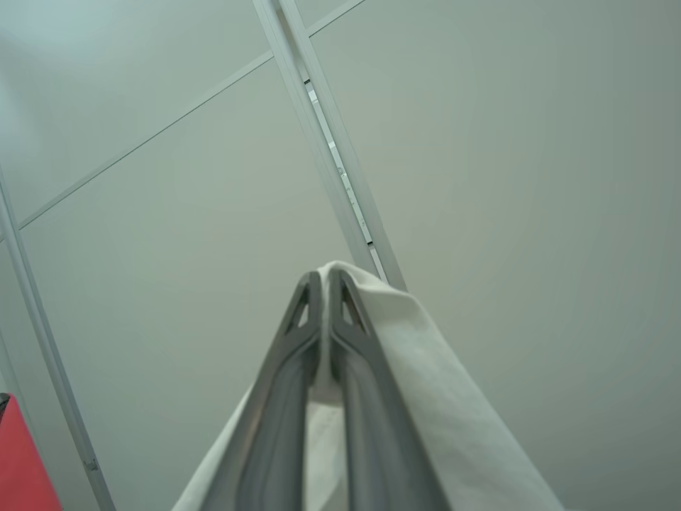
(1) Say the depth of the surface at column 154, row 410.
Solution: The distance between the camera and the surface at column 154, row 410 comes out to 90.0 centimetres.
(2) how far is the surface at column 630, row 414 from the surface at column 314, row 221 in real life
Solution: As the crow flies, the surface at column 314, row 221 to the surface at column 630, row 414 is 66.3 centimetres.
(3) Tell me the distance between the camera and the surface at column 148, row 480.
Solution: The distance between the lens and the surface at column 148, row 480 is 91.7 centimetres.
(4) Can you tell if the metal strip at column 343, row 178 is more than 100 centimetres away from the camera? (yes/no)
Solution: No
(5) Relative to the camera, is the surface at column 25, row 271 farther off than the surface at column 314, row 221? (yes/no)
Solution: Yes
(6) If I'm looking through this camera, how far away is the surface at column 504, row 177?
Solution: In this image, the depth of the surface at column 504, row 177 is roughly 64.6 centimetres.
